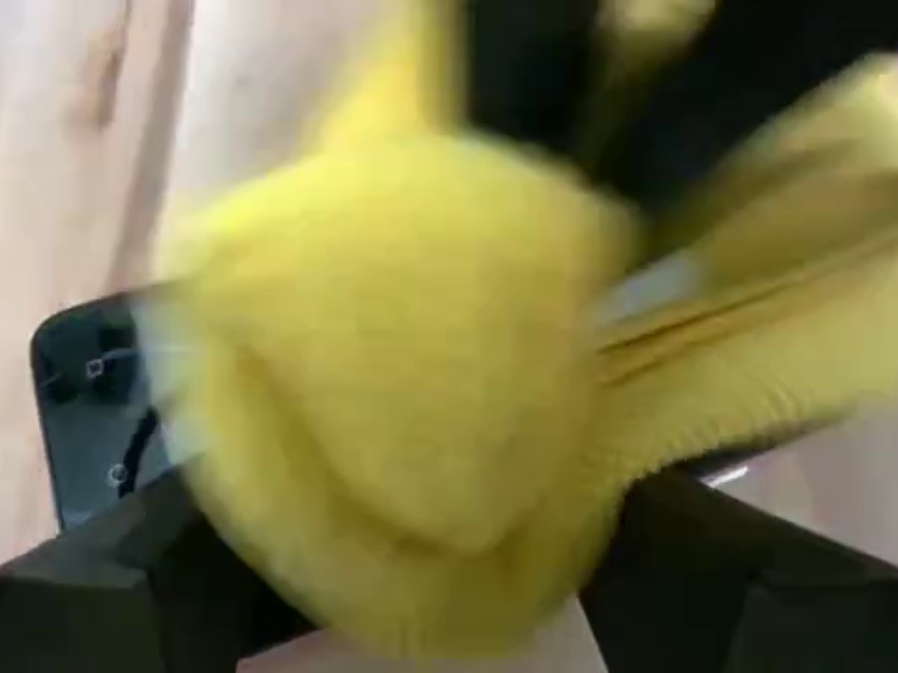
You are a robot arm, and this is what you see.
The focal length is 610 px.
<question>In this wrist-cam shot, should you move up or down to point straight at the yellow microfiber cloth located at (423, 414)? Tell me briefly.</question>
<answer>Shift up.</answer>
